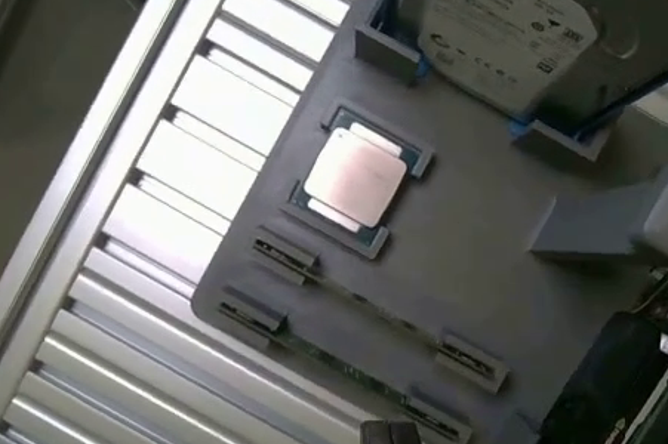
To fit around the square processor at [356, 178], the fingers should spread 0.042 m.
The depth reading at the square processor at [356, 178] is 0.292 m.
